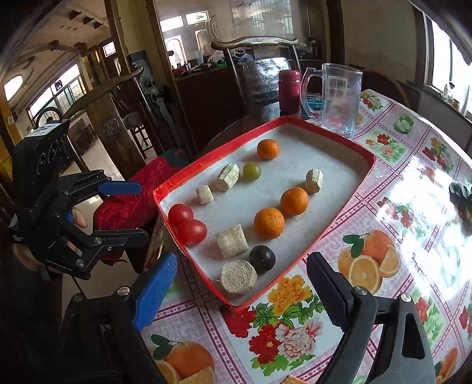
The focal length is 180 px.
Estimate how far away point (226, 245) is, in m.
0.182
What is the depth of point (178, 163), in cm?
70.2
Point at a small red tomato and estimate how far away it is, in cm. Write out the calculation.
Pixel: (192, 231)
Edges: (184, 221), (200, 242)
Size in the image = √((200 - 184)² + (242 - 221)²) = 26 px
True size ≈ 3.0 cm
Depth = focal length · true size / size in the image = 180 · 3.0 / 26 = 20.8 cm
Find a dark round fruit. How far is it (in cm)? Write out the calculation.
Pixel: (261, 255)
Edges: (254, 247), (270, 269)
Size in the image = √((270 - 254)² + (269 - 247)²) = 27 px
True size ≈ 2.7 cm
Depth = focal length · true size / size in the image = 180 · 2.7 / 27 = 18.0 cm
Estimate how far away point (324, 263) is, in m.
0.093
